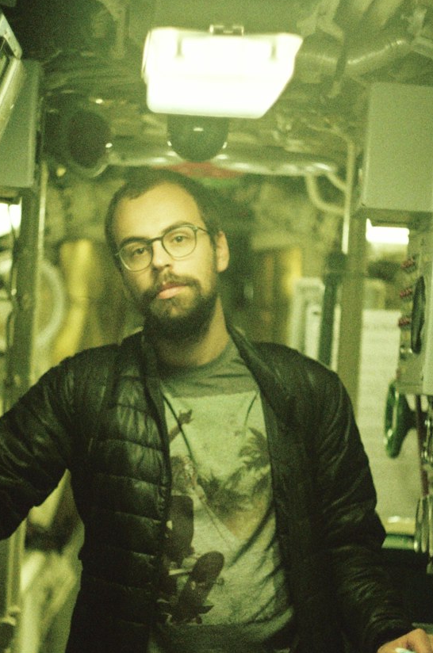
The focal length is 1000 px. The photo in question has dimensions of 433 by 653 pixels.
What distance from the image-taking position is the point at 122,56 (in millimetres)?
3446

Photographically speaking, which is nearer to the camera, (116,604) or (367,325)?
(116,604)

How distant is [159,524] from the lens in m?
2.49

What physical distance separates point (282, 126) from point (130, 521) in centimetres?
199

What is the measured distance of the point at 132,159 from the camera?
4.16 metres

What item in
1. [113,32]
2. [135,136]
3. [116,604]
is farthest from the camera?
[135,136]

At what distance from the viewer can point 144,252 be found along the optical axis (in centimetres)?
281

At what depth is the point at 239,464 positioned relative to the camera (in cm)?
258

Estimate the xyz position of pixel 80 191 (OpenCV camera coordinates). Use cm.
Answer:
(-80, -78, 589)

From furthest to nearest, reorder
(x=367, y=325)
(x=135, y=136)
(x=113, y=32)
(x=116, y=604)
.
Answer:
1. (x=367, y=325)
2. (x=135, y=136)
3. (x=113, y=32)
4. (x=116, y=604)

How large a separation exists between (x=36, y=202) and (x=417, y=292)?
1373 millimetres

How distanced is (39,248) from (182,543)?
1.57 metres

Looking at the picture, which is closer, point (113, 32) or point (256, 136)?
point (113, 32)

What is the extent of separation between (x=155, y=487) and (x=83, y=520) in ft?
0.88

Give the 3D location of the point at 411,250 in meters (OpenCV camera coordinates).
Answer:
(0.65, -0.25, 3.41)

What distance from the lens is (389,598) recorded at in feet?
8.21

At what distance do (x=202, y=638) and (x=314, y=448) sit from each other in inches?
23.8

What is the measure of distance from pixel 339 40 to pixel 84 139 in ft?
3.53

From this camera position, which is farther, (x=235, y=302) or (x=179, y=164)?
(x=235, y=302)

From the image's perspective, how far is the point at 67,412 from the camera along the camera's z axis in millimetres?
2739

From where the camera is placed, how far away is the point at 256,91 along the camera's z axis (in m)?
3.00

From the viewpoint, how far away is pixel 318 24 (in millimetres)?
3054

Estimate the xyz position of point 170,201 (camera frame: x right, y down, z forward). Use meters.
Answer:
(-0.13, -0.35, 2.85)
